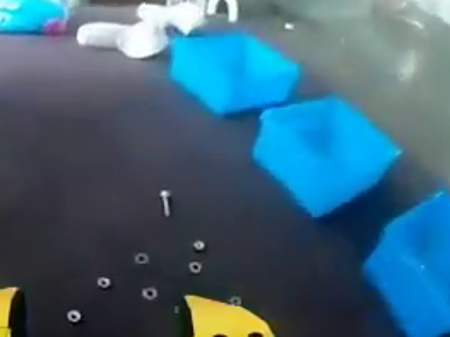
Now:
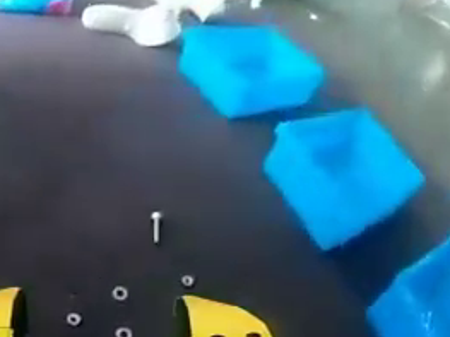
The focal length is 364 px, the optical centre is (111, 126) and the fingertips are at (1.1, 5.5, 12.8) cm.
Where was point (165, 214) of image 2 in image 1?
[173, 194]
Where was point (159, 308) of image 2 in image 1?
[164, 295]
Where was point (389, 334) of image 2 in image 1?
[385, 282]
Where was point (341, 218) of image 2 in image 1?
[328, 189]
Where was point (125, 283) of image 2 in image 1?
[128, 272]
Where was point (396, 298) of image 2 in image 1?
[389, 252]
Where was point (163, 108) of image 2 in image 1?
[158, 110]
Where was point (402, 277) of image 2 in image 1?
[392, 230]
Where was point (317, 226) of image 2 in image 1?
[306, 197]
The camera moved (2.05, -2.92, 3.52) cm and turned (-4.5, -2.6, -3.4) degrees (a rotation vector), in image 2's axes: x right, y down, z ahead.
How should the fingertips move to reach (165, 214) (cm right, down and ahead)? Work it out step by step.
Match in image 1: (173, 194)
Lens distortion: small
Without the rotation = (173, 194) rotated by (4.5, 2.6, 3.4) degrees = (186, 169)
Parallax in y = 169 - 214 = -45 px
Pixels from centre = 169 - 126 = 43 px
Depth = (focal length * move down - pixels from centre * move ahead) / parallax = (364 * (-2.92) - 43 * 3.52) / (-45) = (-1062.88 - 151.36) / (-45) = -1214.24 / (-45) = 27.0 cm
Right of the camera ~ 4.2 cm
Down from the camera ~ 6.7 cm
Offset = (right, down, depth) - fingertips = (4.2, 6.7, 27.0) - (1.1, 5.5, 12.8) = (3.1, 1.2, 14.2) cm
Is that point where the fingertips would close? no
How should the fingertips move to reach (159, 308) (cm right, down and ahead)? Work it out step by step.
Match in image 1: (164, 295)
Lens distortion: too large to triangulate
Depth by eye ~ 21.7 cm
Right of the camera ~ 3.2 cm
Down from the camera ~ 12.0 cm
Offset = (right, down, depth) - fingertips = (3.2, 12.0, 21.7) - (1.1, 5.5, 12.8) = (2.1, 6.5, 8.9) cm
Is that point where the fingertips would close? no
